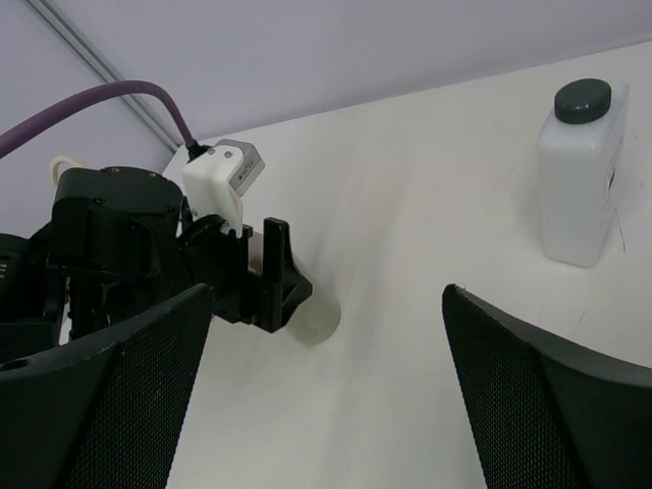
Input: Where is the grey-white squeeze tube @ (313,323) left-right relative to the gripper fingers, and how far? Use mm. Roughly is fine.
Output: Just about 19 mm left.
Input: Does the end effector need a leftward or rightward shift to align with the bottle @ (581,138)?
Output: Right, no doubt.
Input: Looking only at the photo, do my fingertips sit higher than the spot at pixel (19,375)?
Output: Yes.
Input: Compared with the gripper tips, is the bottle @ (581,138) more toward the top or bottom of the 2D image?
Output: The bottle @ (581,138) is nearer the top of the 2D image than the gripper tips.
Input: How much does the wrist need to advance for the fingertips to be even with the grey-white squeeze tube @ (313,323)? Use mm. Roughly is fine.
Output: 138 mm more.
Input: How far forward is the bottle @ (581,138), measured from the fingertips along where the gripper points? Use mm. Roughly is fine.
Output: About 155 mm, forward only.
